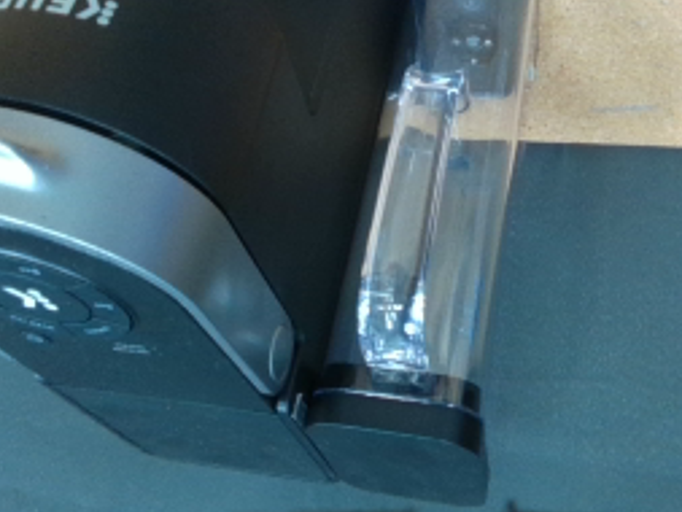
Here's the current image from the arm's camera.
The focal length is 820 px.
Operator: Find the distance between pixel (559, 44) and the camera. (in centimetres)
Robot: ~55.2 centimetres.
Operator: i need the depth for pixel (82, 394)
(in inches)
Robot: ~15.2 inches.
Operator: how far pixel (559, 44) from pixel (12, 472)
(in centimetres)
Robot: ~49.0 centimetres.
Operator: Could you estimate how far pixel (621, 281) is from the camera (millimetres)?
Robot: ~586 millimetres.
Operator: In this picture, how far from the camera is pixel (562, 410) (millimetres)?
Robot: ~551 millimetres.
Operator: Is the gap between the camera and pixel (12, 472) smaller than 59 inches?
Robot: Yes.
